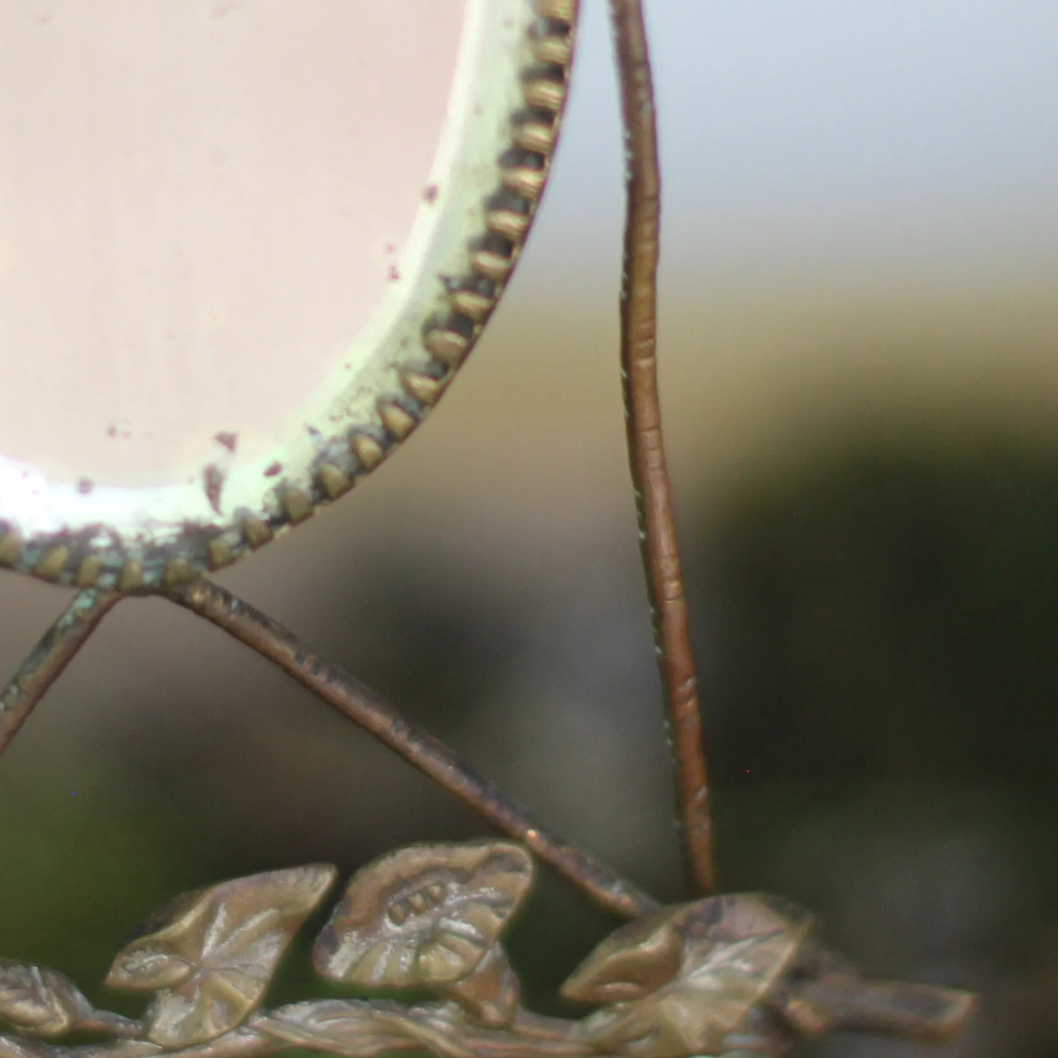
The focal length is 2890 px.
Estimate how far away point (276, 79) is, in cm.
26.2
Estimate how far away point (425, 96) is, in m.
0.266
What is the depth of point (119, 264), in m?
0.259
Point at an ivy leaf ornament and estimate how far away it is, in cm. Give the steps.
Pixel: (687, 974)
Edges: (578, 1030), (804, 919)
Apparent size = √((804 − 578)² + (1030 − 919)²) = 252 px
Real size ≈ 2.4 cm
Depth = focal length × real size / apparent size = 2890 × 2.4 / 252 = 27.5 cm
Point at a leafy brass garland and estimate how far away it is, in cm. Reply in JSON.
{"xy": [188, 974], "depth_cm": 26.7}
